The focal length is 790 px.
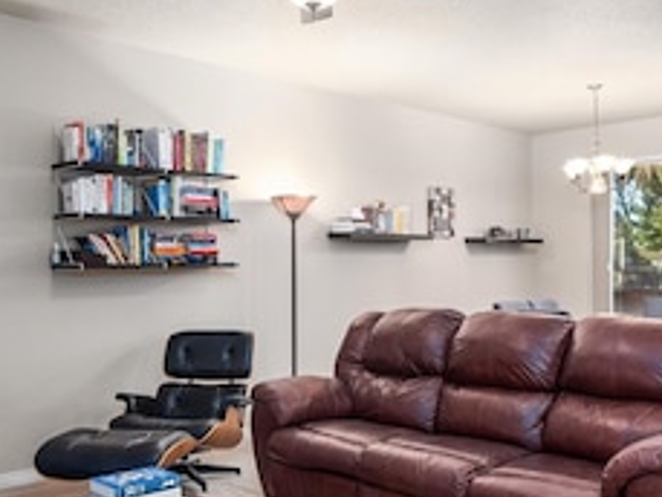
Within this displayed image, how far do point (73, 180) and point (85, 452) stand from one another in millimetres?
1632

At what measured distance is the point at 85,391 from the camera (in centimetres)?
452

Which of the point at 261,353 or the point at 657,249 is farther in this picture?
the point at 657,249

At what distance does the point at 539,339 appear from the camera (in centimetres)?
356

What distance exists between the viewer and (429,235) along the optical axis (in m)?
6.89

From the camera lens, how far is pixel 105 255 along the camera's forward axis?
14.5 feet

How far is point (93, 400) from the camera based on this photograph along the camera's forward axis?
4.55 m

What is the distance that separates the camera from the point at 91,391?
4542 millimetres

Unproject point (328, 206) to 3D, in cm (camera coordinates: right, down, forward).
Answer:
(-3, -30, 608)

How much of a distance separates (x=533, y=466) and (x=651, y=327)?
817mm

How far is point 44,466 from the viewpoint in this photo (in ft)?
11.3

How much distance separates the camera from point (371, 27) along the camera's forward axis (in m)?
4.60

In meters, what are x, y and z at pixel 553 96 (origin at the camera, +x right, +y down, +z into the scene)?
(1.76, -1.18, 6.46)

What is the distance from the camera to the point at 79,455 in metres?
3.42

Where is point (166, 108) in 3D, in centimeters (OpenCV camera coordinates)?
(-104, -86, 500)

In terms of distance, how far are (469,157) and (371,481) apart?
15.4 ft

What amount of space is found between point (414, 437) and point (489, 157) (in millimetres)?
4674

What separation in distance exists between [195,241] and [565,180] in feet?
14.3

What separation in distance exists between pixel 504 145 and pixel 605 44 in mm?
2857
